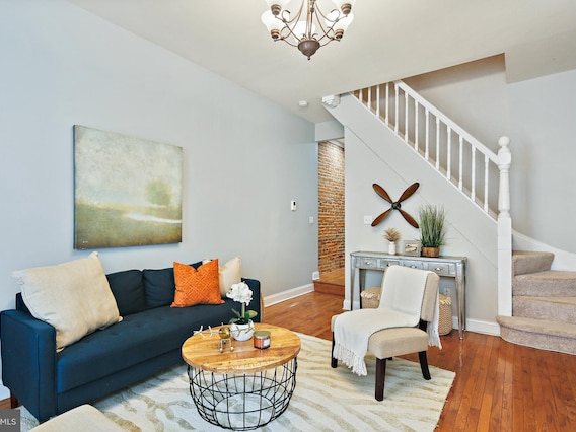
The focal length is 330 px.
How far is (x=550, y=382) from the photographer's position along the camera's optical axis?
261cm

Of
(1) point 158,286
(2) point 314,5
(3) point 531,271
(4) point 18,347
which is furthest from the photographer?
(3) point 531,271

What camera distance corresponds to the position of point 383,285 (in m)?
3.02

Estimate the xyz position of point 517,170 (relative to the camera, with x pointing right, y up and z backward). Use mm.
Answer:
(2936, 579, -4343)

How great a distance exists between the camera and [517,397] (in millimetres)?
2401

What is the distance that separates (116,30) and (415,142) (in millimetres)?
3709

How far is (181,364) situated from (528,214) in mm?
4436

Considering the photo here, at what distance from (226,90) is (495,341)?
4136 millimetres

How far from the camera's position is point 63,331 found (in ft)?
6.58

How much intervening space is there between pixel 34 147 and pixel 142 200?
94 cm

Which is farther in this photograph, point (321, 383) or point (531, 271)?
point (531, 271)

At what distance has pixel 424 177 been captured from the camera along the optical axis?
4.17 metres

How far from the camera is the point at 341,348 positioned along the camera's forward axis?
259 centimetres

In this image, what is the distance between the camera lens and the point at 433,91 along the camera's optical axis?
4.96 m

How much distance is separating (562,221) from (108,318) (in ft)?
16.3

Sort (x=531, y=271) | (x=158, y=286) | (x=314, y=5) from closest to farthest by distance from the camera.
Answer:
(x=314, y=5) → (x=158, y=286) → (x=531, y=271)

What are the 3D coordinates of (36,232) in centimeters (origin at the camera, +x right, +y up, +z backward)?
(-191, -13, -241)

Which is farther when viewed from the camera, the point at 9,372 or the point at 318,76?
the point at 318,76

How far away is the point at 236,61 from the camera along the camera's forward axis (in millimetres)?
3603

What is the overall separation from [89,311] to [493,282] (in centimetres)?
392

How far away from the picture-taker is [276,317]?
419cm

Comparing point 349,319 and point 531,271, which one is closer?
point 349,319

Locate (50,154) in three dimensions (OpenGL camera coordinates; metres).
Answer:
(-1.86, 0.48, -2.50)
